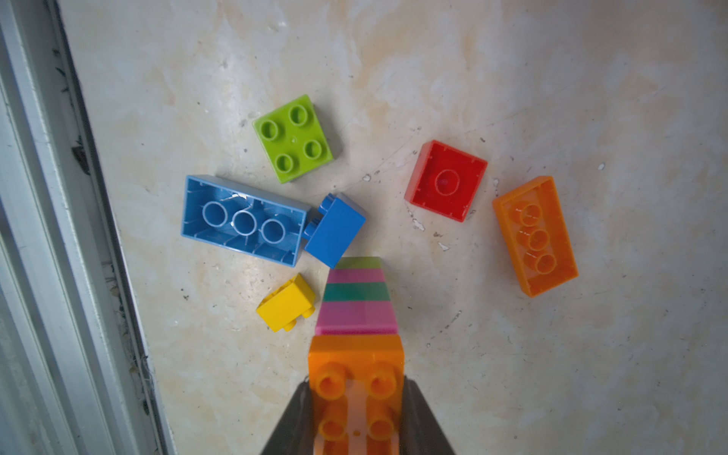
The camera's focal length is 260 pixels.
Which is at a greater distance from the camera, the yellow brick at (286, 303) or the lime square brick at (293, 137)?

The yellow brick.

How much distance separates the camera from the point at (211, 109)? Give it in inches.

5.8 inches.

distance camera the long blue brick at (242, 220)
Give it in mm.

144 millimeters.

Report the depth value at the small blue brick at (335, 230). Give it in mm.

133 millimeters.

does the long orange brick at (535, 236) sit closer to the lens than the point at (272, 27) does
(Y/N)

N.

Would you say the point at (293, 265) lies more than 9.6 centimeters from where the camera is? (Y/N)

Y.

